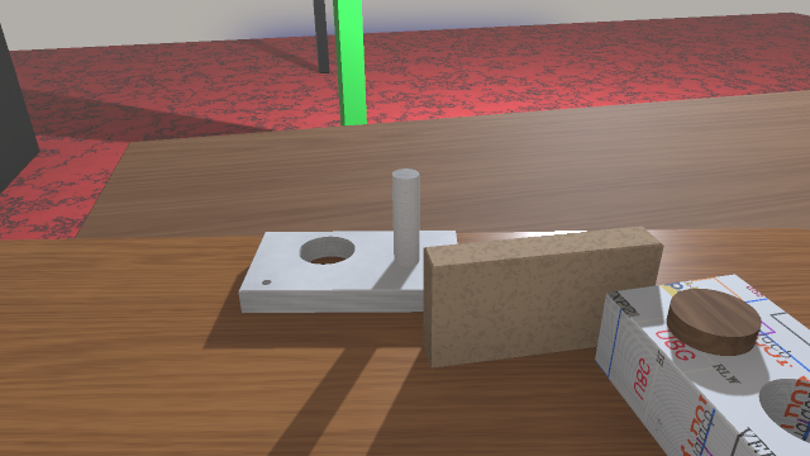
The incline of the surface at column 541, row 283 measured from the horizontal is 90 degrees.
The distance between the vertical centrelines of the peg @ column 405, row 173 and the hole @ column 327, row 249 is 4.9 cm.
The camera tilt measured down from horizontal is 28 degrees.
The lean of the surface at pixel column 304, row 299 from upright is 0 degrees.
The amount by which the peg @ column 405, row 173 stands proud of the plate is 5.4 cm.
